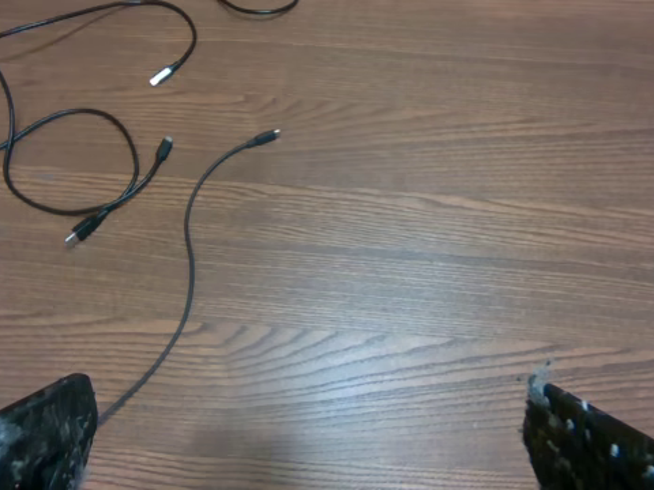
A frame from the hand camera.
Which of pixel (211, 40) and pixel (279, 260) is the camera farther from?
pixel (211, 40)

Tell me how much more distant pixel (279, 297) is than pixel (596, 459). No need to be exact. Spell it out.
three hundred eighty-two millimetres

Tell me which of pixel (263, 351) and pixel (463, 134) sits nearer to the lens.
pixel (263, 351)

